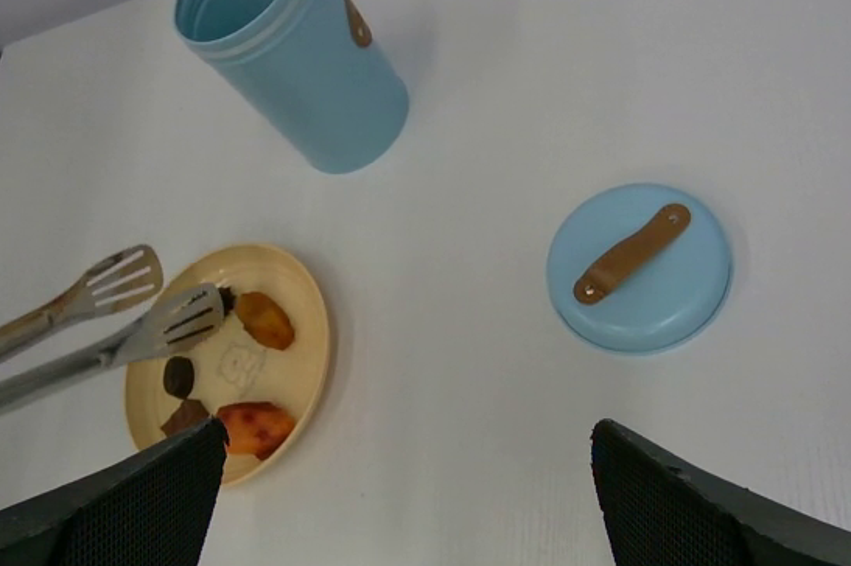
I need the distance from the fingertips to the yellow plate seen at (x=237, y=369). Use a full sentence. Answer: The yellow plate is located 14.5 inches from the end effector's fingertips.
